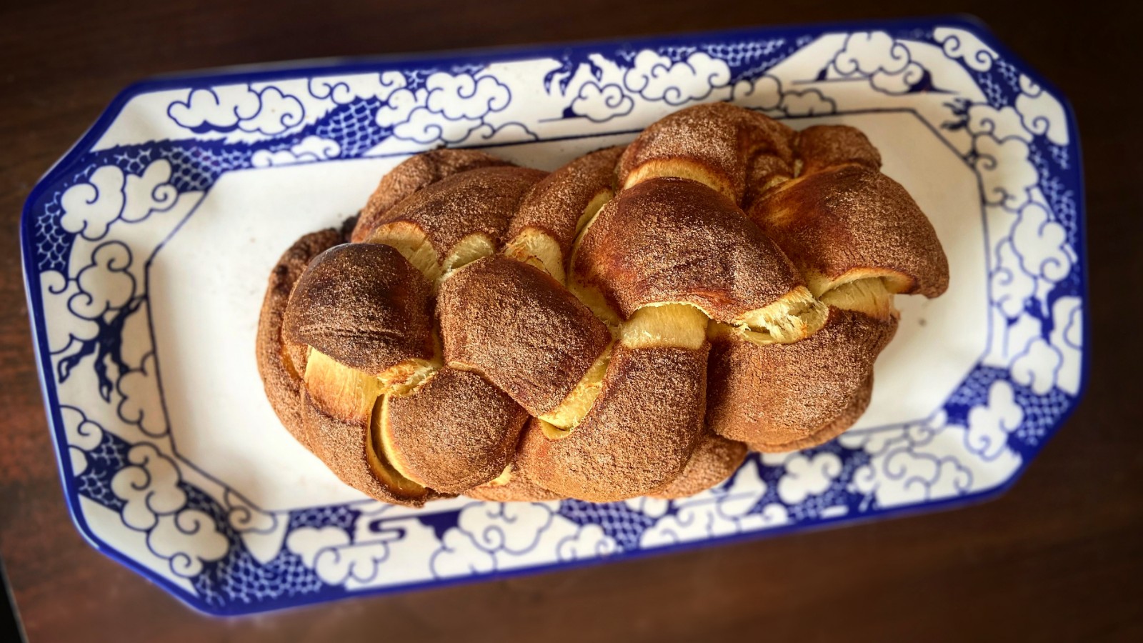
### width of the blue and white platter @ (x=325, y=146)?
about 20.2 cm

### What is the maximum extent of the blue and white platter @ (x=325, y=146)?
about 41.0 cm

